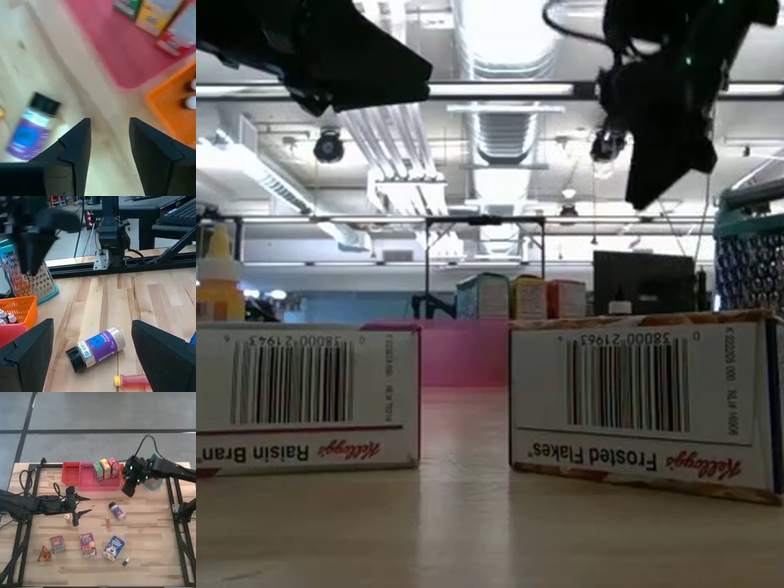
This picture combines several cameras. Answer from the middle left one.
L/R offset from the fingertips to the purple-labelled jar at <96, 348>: right by 24 mm
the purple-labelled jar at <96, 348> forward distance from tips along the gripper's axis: 173 mm
